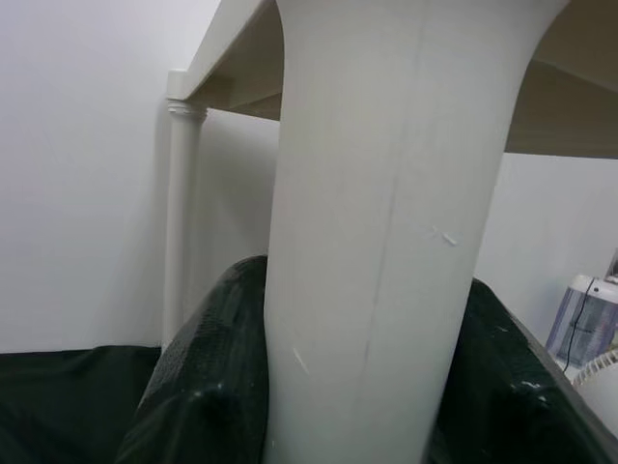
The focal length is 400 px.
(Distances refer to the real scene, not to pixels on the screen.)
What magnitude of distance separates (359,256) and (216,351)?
1.00 inches

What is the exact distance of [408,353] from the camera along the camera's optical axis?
61 millimetres

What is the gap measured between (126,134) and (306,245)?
508 mm

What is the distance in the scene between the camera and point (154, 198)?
53.7 cm

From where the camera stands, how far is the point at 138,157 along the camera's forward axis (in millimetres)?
509

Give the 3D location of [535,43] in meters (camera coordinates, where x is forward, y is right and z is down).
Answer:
(0.061, 0.035, -0.029)

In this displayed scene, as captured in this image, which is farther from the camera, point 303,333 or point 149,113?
point 149,113

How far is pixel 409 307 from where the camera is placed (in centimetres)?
5.9

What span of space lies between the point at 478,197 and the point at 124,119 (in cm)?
51.5

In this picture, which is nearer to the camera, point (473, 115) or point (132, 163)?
point (473, 115)

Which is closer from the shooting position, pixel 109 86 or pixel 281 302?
pixel 281 302

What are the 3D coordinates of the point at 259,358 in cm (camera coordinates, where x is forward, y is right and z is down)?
(6.3, -0.9, 2.1)

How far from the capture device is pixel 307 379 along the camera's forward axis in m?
0.063

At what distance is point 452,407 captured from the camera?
0.066 m

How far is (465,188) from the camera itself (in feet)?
0.193

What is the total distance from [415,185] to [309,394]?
3.7 centimetres

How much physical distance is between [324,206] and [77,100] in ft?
1.675

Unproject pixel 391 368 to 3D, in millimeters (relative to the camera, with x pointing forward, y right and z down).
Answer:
(60, 12, 21)

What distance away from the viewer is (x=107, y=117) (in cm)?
47.7

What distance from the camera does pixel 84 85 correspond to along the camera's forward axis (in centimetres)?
45.4

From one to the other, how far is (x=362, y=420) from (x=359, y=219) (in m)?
0.032
